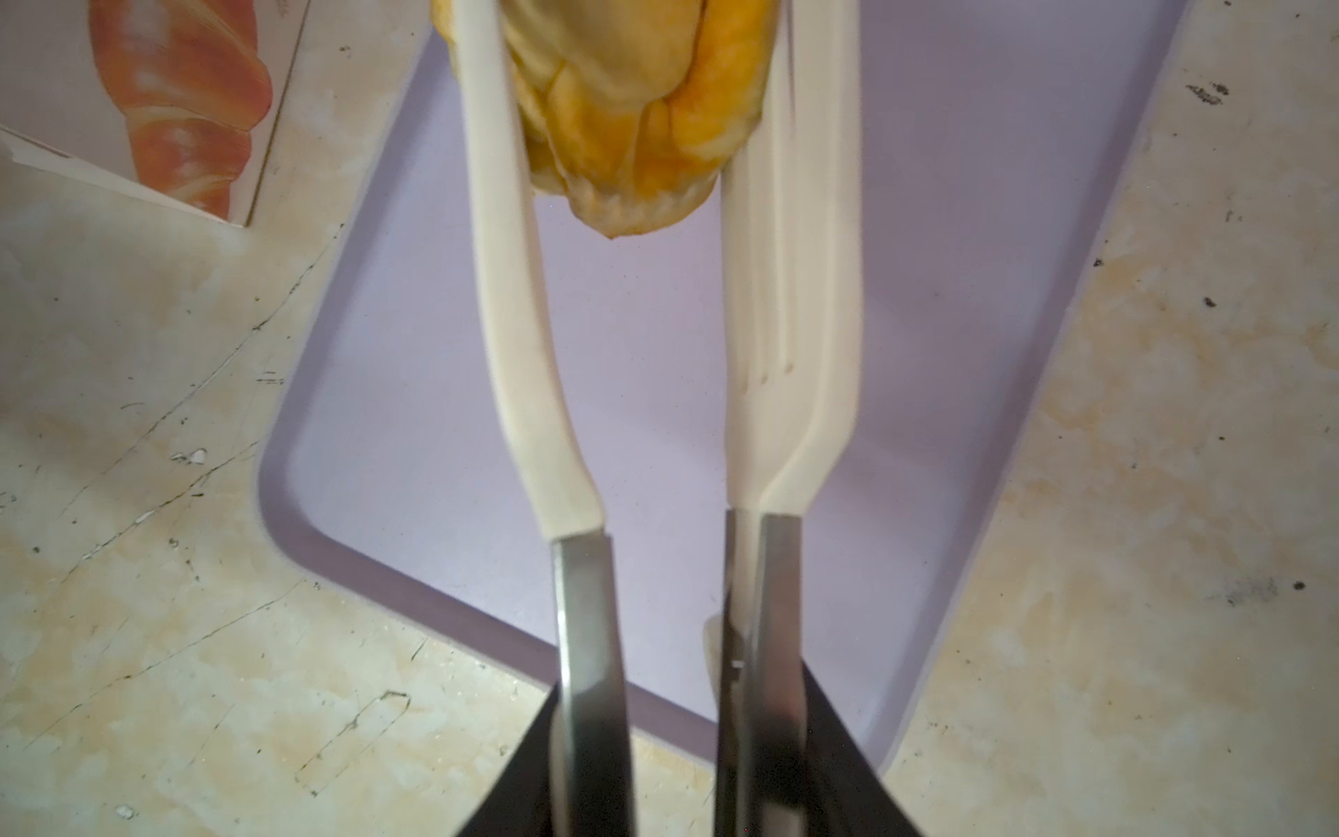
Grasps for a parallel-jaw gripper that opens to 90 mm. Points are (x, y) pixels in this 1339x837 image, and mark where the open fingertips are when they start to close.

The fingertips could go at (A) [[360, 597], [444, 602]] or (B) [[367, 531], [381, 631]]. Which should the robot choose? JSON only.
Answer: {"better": "B", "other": "too_narrow"}

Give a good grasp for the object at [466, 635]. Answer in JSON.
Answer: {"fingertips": [[309, 589], [360, 540]]}

